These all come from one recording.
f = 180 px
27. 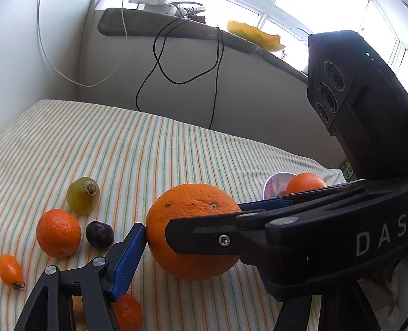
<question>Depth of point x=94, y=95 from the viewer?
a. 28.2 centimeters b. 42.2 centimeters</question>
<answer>b. 42.2 centimeters</answer>
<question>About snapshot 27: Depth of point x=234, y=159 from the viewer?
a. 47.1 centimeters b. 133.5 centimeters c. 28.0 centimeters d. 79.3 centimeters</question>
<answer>c. 28.0 centimeters</answer>
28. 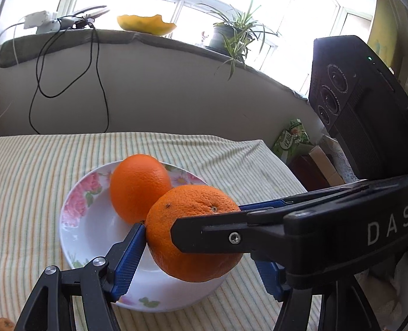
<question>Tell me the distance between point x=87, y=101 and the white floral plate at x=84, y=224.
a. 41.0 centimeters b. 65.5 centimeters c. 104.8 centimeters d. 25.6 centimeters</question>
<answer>a. 41.0 centimeters</answer>
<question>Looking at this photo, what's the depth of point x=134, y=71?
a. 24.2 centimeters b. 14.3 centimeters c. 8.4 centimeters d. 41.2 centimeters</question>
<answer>d. 41.2 centimeters</answer>
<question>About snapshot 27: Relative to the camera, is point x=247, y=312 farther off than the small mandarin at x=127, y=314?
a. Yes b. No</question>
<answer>a. Yes</answer>
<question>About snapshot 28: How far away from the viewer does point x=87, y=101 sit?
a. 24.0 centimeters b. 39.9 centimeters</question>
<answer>b. 39.9 centimeters</answer>
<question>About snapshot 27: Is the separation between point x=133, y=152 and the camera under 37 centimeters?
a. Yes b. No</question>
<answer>a. Yes</answer>
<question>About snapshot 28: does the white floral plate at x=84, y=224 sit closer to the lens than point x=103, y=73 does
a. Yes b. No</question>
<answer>a. Yes</answer>
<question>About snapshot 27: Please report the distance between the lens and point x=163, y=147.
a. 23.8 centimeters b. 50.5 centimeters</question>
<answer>a. 23.8 centimeters</answer>
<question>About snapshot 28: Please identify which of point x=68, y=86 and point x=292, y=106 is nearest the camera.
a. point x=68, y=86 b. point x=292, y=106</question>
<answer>a. point x=68, y=86</answer>
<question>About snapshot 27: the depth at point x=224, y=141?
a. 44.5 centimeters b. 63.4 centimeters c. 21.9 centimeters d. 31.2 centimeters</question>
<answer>d. 31.2 centimeters</answer>
